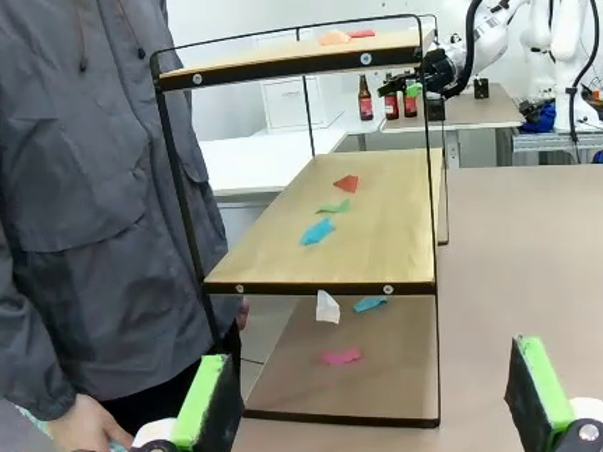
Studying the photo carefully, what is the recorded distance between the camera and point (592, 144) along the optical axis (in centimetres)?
183.2

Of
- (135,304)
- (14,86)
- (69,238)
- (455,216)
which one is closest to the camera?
(14,86)

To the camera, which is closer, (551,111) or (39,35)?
(39,35)

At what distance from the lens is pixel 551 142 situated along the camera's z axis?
6.158ft

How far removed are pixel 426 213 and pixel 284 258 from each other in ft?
0.511

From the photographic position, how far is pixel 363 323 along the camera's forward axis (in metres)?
0.628

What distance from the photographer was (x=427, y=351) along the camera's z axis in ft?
1.807

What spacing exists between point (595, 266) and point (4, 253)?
74.1 cm

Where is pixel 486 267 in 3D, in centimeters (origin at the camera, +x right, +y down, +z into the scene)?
(26.7, 6.2, 70.2)

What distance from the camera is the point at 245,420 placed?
0.495 meters

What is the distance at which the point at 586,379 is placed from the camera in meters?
0.449

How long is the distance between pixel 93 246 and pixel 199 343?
0.209 m

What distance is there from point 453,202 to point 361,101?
5.467ft

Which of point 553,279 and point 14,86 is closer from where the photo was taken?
point 14,86

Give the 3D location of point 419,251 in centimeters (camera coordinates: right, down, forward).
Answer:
(10.2, 2.2, 43.2)

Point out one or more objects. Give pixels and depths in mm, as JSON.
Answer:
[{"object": "shelf", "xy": [375, 242], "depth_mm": 460}]

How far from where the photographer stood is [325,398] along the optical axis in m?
0.509

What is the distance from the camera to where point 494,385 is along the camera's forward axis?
18.79 inches
